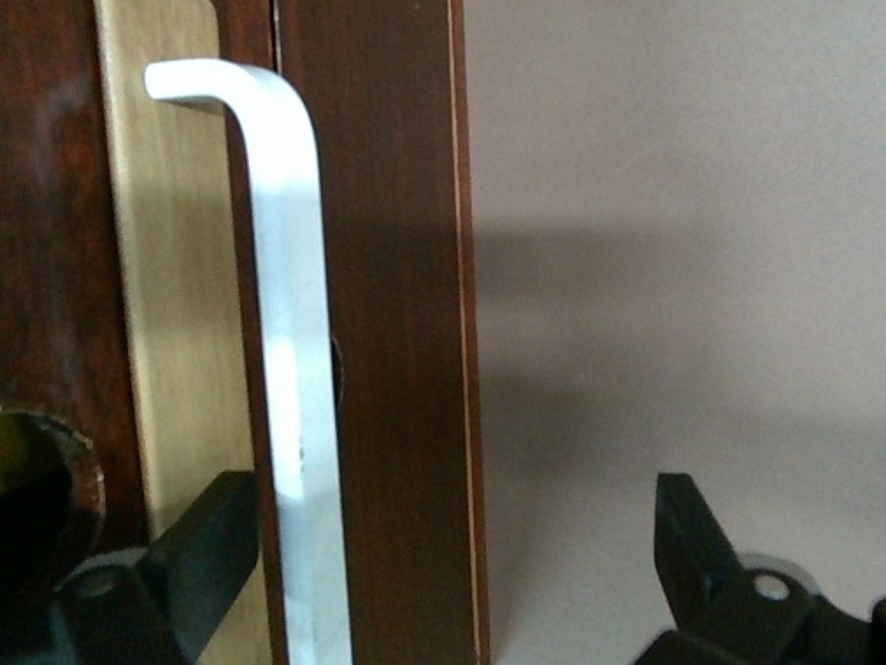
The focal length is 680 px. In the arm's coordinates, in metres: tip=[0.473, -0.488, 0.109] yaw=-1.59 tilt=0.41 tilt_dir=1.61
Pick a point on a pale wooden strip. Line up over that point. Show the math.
Pale wooden strip: pixel (171, 279)
Spot straight below the gripper: (592, 372)
Gap right in the picture: about -0.048 m
Gap up in the picture: about 0.059 m
Picture right, in the arm's axes = (cos(yaw), sin(yaw)) = (cos(-1.59), sin(-1.59)) = (-0.019, -1.000)
Picture up, in the arm's axes = (-sin(yaw), cos(yaw)) = (1.000, -0.019)
Move = gap right * picture right + gap up * picture up = -0.048 * (-0.019, -1.000) + 0.059 * (1.000, -0.019) = (0.060, 0.047) m
New position = tip + move = (0.473, -0.488) + (0.060, 0.047) = (0.533, -0.441) m
Distance to move = sqrt(0.060^2 + 0.047^2) = 0.076 m
Lined up already (within 0.02 m)? 0.076 >= 0.02, so no
